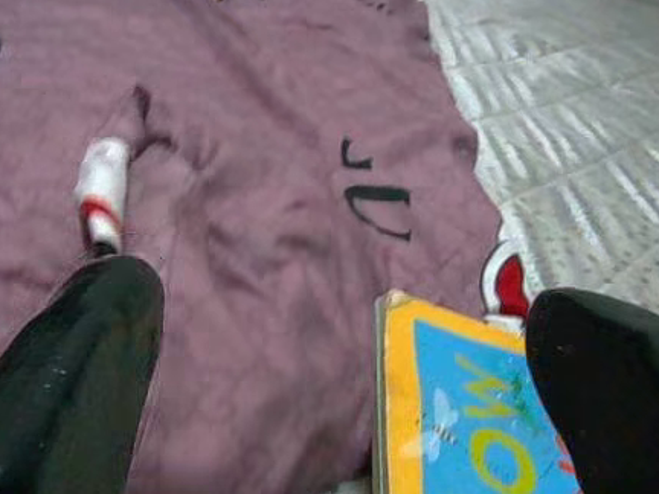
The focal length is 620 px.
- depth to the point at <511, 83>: 0.699 m
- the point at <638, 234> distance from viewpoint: 0.507 m
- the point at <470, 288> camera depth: 0.340 m
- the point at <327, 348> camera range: 0.223 m
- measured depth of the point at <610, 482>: 0.077 m
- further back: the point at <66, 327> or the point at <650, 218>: the point at <650, 218>
